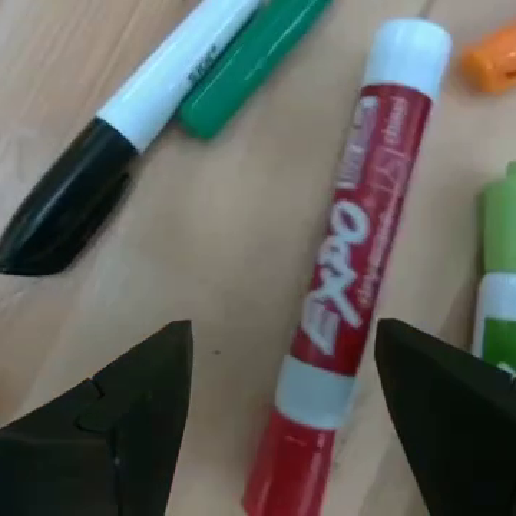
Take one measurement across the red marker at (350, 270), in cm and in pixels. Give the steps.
Real size ≈ 1.5 cm
Endpoints: (316, 261), (382, 280)
Size in pixels = sqrt((382 - 316)^2 + (280 - 261)^2) = 69 px
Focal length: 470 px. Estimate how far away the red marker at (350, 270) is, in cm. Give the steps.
Depth = focal length * real size / size in pixels = 470 * 1.5 / 69 = 10.2 cm
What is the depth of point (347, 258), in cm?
10.2
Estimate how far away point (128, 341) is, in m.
0.11
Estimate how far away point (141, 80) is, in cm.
10.3
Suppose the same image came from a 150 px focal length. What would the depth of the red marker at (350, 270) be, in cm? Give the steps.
Depth = focal length * real size / size in pixels = 150 * 1.5 / 69 = 3.3 cm
